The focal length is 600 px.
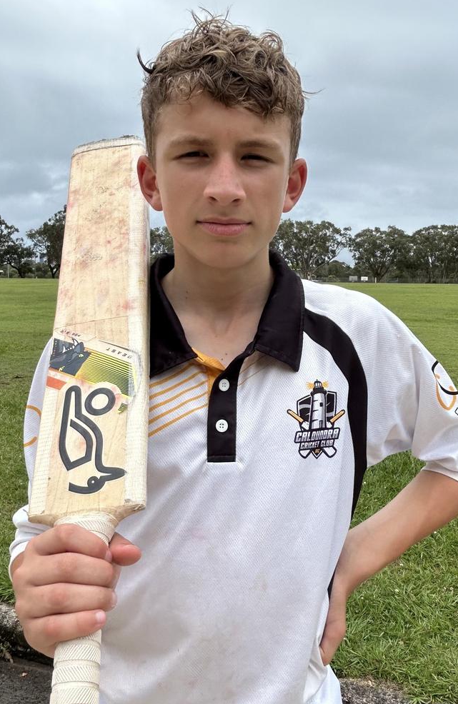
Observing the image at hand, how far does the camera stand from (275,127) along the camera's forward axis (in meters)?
1.37

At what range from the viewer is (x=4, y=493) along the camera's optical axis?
12.4ft

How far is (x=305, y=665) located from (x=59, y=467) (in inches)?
27.6

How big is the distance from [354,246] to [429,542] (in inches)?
2834

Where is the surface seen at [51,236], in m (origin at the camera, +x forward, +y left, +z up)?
(60.98, 18.04, 11.70)

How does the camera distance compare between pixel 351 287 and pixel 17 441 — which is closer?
pixel 17 441

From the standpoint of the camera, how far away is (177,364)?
4.46ft

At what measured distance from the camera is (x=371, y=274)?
7364cm

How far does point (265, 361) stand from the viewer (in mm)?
1393

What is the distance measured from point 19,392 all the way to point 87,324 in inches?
208

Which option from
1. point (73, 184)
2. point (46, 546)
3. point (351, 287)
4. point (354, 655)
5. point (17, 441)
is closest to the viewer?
point (46, 546)

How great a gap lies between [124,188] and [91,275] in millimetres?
281

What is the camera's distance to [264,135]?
1333 millimetres

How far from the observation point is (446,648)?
239cm

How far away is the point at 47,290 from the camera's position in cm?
2557

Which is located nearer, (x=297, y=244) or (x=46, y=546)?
(x=46, y=546)

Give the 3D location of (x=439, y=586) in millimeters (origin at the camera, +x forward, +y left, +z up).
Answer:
(2809, -983, -1099)

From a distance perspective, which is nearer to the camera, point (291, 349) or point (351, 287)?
point (291, 349)

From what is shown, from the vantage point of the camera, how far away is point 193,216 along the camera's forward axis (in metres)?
1.34

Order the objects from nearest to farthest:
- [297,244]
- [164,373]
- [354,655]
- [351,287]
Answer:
[164,373] → [354,655] → [351,287] → [297,244]

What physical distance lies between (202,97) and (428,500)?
1.11 meters

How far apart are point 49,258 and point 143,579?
217 feet

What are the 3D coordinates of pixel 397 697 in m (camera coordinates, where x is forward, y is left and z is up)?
(2.15, -0.60, -1.24)
